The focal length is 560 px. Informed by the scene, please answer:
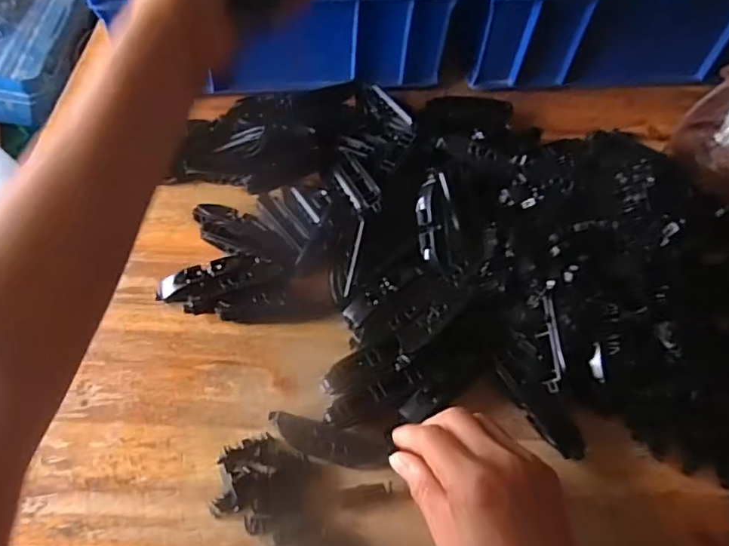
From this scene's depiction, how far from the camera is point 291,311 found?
0.42 m

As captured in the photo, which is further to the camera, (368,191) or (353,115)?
(353,115)

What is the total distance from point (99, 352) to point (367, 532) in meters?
0.22

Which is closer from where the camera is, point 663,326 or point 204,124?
point 663,326

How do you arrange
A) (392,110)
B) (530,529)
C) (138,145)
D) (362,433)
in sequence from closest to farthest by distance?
(138,145), (530,529), (362,433), (392,110)

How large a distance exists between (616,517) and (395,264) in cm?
21.1

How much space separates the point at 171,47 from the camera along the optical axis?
25.3 cm

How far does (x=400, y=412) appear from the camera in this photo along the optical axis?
1.218ft

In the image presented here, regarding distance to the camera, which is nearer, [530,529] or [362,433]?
[530,529]

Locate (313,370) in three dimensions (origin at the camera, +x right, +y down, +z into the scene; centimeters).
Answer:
(-3.8, 6.8, 39.7)

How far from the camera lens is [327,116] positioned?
20.54 inches

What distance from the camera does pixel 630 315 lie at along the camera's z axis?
1.307 ft

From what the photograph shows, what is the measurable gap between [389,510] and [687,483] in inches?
7.23

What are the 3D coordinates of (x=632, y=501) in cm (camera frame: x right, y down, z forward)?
(15.4, 13.2, 35.0)

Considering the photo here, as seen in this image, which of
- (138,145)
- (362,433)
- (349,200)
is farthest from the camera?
(349,200)

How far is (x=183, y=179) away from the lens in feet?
1.61

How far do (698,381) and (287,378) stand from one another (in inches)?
10.53

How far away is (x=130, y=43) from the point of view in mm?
239

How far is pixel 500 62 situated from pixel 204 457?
0.46 meters

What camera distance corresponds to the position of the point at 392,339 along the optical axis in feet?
1.29

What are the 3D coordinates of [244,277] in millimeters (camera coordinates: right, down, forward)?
(-94, 3, 422)

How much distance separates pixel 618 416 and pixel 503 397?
0.245 feet

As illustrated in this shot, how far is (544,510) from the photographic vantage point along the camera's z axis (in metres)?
0.30
